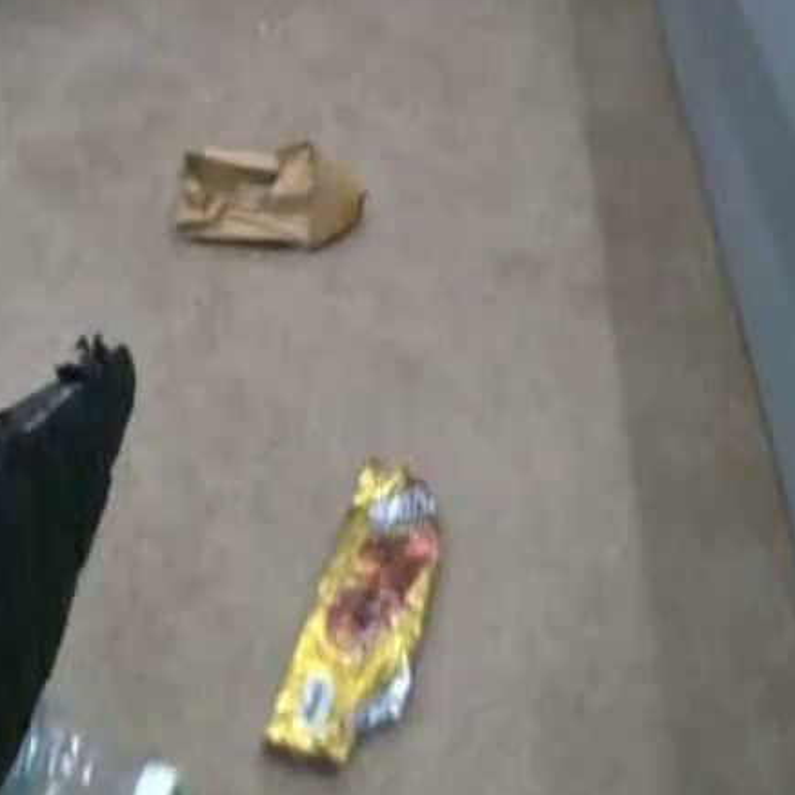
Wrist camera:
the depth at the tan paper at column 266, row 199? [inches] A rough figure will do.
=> 33
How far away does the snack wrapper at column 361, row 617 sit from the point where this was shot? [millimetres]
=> 582
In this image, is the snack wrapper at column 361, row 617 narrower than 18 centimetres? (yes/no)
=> yes
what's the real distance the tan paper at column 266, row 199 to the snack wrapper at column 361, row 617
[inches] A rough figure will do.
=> 15
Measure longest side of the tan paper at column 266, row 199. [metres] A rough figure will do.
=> 0.18
